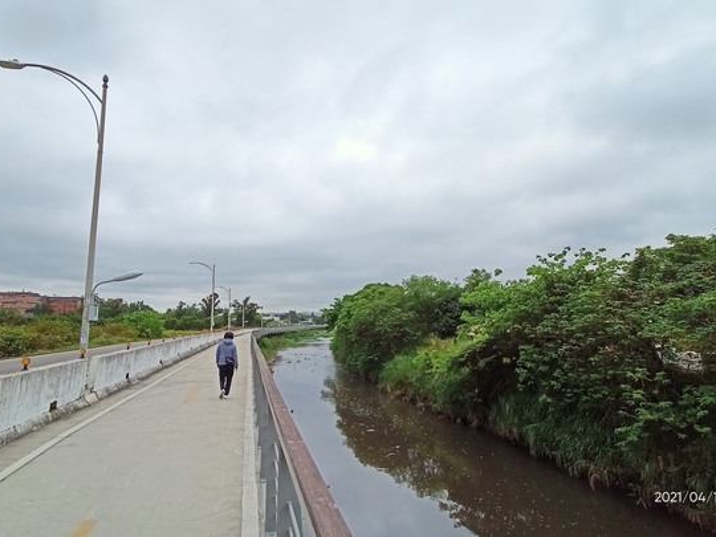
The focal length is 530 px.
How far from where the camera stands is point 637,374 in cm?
1075

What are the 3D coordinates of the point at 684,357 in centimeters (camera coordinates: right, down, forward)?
(652, 178, 1126)

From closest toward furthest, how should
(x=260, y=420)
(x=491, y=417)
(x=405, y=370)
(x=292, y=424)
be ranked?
(x=292, y=424), (x=260, y=420), (x=491, y=417), (x=405, y=370)

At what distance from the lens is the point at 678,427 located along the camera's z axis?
10.2 m

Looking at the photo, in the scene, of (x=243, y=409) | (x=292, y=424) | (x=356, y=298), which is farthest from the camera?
(x=356, y=298)

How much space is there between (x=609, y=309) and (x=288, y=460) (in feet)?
34.1

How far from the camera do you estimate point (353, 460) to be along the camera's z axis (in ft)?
48.7

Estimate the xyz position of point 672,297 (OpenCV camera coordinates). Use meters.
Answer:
(5.88, 0.55, 10.54)

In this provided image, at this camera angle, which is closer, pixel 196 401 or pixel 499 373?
pixel 196 401

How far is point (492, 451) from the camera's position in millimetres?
15302

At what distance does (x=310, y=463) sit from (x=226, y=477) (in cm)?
391

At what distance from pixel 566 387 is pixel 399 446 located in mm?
5241

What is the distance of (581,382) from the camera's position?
1253cm

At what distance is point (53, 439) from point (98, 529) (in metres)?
4.62

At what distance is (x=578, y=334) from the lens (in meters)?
12.5

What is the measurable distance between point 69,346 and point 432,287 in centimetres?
2909

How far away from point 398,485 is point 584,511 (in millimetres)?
4022

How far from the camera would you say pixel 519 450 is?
15212mm

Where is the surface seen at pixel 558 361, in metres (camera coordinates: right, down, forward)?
(4.89, 2.28, 13.52)

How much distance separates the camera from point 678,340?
9.94m

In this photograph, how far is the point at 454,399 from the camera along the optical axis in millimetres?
18904

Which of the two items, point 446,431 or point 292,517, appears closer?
point 292,517

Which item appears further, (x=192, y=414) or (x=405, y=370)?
(x=405, y=370)
